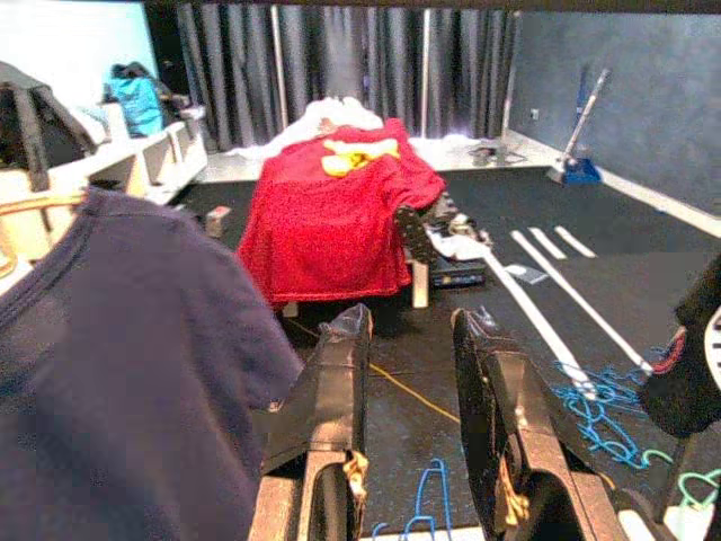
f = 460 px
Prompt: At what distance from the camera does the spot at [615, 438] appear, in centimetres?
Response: 101.2 cm.

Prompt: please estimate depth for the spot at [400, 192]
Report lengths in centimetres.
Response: 118.6 cm.

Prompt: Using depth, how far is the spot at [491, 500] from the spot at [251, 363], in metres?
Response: 0.346 m.

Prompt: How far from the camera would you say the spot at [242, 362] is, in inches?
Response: 15.4 in.

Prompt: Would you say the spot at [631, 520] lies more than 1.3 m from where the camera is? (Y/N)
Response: N.

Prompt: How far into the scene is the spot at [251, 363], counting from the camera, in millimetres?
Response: 396 mm.

